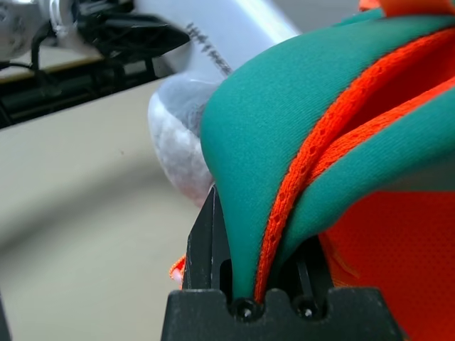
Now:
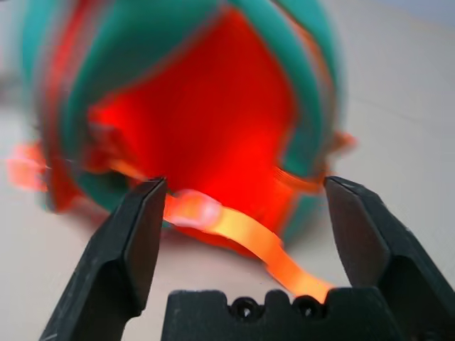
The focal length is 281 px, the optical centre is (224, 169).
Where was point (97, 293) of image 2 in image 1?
on the gripper
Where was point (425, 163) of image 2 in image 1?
out of view
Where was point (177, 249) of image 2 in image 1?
out of view
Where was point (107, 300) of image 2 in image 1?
on the gripper
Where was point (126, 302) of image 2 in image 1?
on the gripper
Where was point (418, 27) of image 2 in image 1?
out of view
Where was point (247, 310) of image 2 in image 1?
on the gripper
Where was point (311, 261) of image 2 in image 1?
out of view
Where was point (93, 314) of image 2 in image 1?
on the gripper
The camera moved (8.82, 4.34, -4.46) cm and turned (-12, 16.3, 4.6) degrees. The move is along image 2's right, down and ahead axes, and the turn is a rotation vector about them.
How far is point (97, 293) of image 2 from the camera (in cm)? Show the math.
Same point in image 1: it moves with the camera, so can't triangulate
Depth by eye ~ 6.9 cm
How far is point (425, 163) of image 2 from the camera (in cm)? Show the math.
Same point in image 1: out of view, so can't triangulate
Depth by eye ~ 38.7 cm
